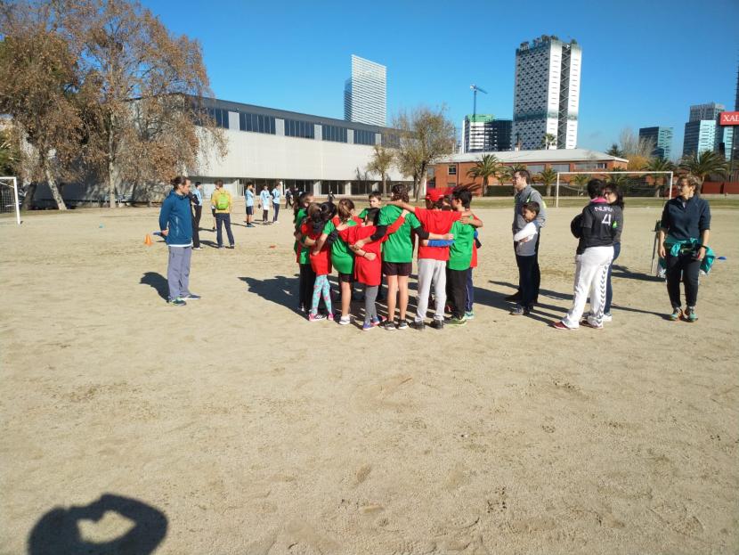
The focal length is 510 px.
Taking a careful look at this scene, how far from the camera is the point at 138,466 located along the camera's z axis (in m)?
3.46

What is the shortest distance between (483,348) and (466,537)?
325 centimetres

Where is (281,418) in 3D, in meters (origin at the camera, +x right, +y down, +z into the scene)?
(-0.72, 1.16, 4.18)

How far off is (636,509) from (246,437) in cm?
266

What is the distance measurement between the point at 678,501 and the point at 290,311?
5587mm

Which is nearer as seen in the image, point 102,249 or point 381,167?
point 102,249

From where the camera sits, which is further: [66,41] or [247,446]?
[66,41]

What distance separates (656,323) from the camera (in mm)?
6883

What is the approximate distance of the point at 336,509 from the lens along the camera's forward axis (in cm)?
303

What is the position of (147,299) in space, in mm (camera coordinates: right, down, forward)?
(-3684, 369, 8430)

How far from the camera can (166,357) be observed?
221 inches

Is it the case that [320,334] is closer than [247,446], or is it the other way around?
[247,446]

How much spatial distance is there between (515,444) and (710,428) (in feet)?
5.25

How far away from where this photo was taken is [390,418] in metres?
4.18

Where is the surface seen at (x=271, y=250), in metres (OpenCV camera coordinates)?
(-2.75, -0.75, 14.21)

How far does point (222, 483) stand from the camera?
10.7ft

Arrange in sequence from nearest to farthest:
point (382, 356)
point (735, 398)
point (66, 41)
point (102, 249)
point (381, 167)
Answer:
point (735, 398) → point (382, 356) → point (102, 249) → point (66, 41) → point (381, 167)

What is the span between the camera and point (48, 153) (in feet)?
119

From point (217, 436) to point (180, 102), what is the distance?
40.7 m

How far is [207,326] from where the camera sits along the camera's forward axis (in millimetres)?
6852

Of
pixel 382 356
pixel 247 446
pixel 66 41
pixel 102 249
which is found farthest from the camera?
pixel 66 41

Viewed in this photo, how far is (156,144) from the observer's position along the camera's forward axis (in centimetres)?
3728

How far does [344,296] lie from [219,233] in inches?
348
